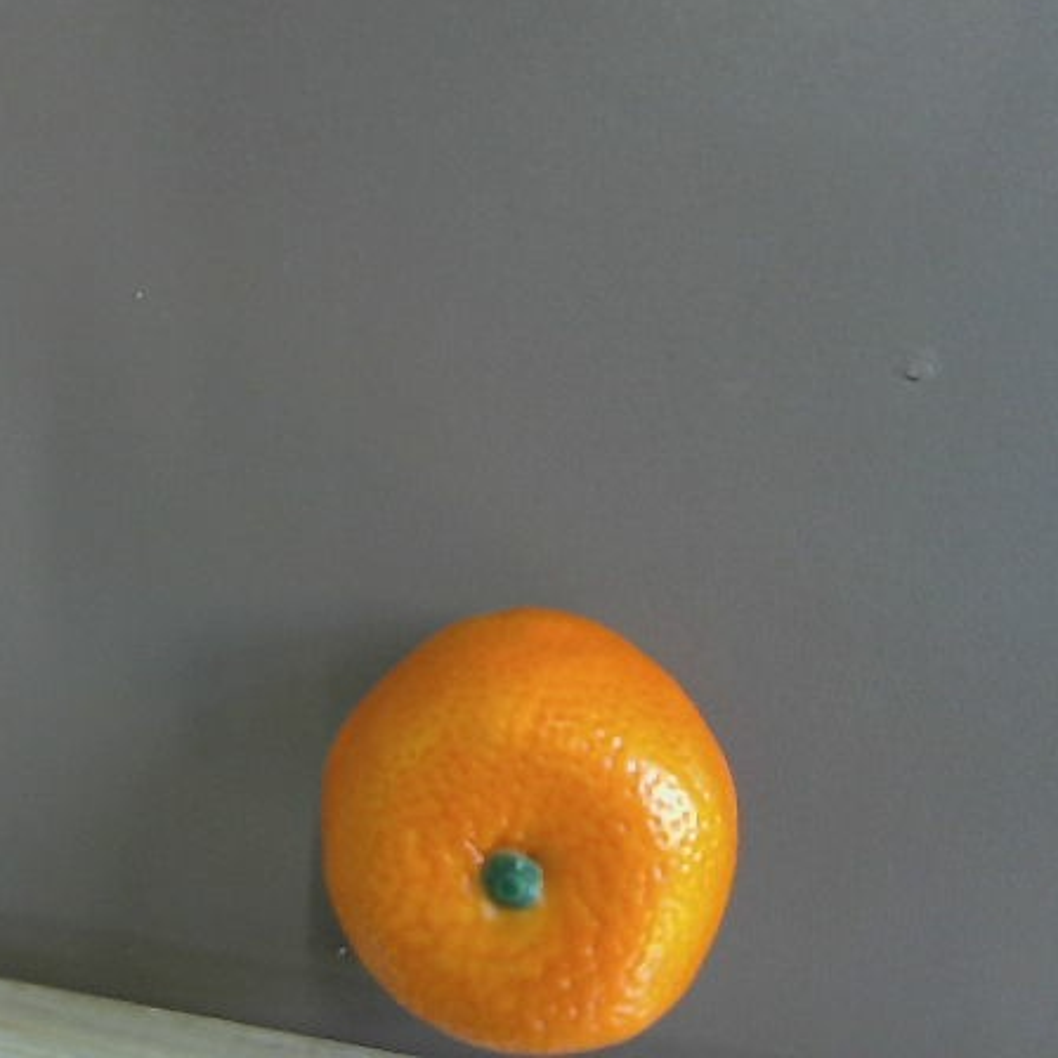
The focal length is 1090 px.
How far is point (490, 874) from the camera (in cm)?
16.9
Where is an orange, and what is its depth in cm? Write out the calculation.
Location: (530, 808)
Endpoints: (322, 831), (735, 831)
Span in pixels = 735 − 322 = 413 px
Real span ≈ 6.8 cm
Distance from the camera = focal length × real span ÷ span in pixels = 1090 × 6.8 ÷ 413 = 17.9 cm
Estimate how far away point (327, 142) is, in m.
0.226
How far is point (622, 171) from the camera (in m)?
0.218
